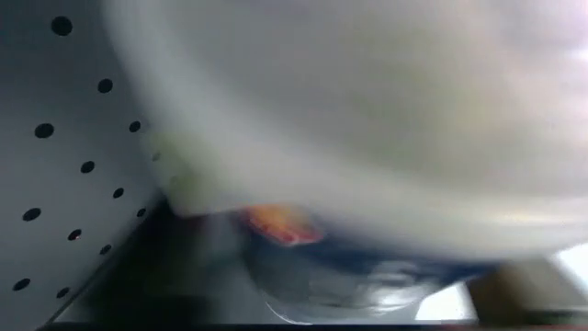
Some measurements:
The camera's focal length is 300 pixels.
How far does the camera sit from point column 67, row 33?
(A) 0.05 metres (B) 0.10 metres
B
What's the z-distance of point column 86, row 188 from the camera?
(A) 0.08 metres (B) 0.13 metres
B
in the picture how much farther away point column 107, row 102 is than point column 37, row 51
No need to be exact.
0.03 metres
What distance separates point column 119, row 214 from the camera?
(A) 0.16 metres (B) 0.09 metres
A
